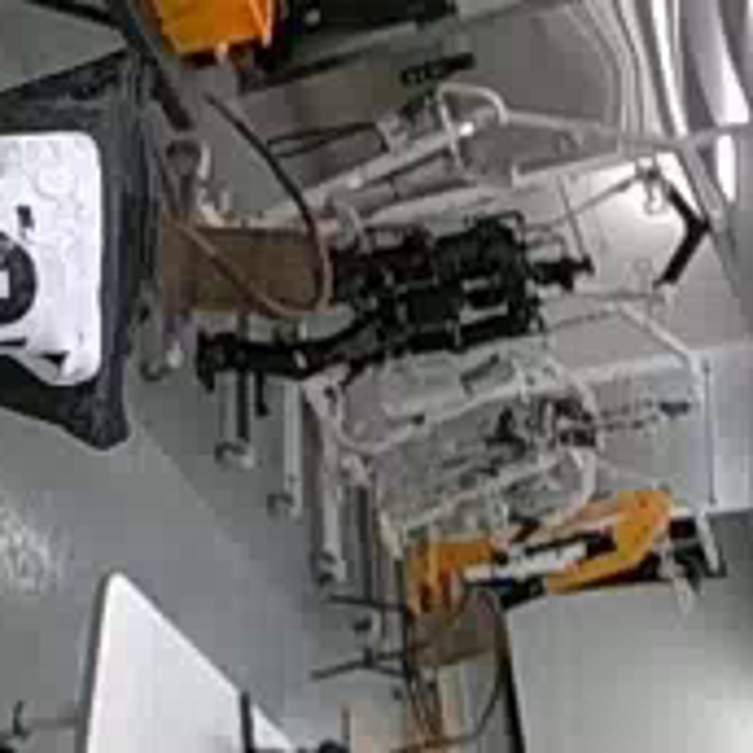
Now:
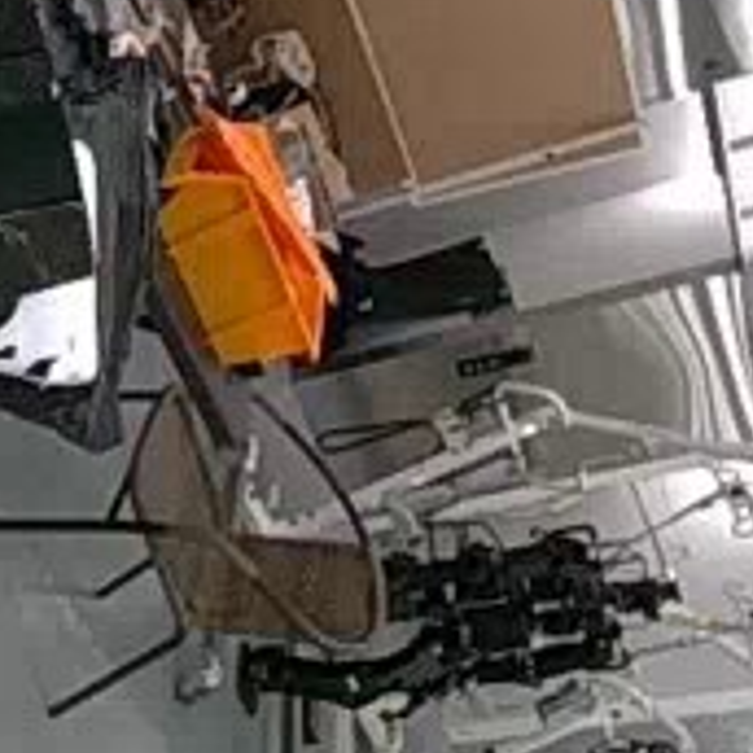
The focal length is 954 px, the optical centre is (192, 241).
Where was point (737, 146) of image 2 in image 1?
out of view
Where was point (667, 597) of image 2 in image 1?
[582, 272]
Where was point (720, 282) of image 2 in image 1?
out of view
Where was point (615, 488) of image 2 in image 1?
[542, 182]
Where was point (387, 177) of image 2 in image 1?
out of view
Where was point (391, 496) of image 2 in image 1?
[336, 197]
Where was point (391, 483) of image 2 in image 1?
[336, 184]
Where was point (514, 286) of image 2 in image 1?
out of view
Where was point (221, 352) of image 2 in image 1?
[175, 41]
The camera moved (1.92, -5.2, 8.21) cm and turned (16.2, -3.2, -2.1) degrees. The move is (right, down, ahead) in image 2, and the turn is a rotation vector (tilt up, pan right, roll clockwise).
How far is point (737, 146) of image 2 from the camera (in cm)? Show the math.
Match in image 1: out of view, so can't triangulate
Estimated depth ≈ 410.9 cm
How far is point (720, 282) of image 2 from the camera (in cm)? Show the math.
Match in image 1: out of view, so can't triangulate
Estimated depth ≈ 452.2 cm
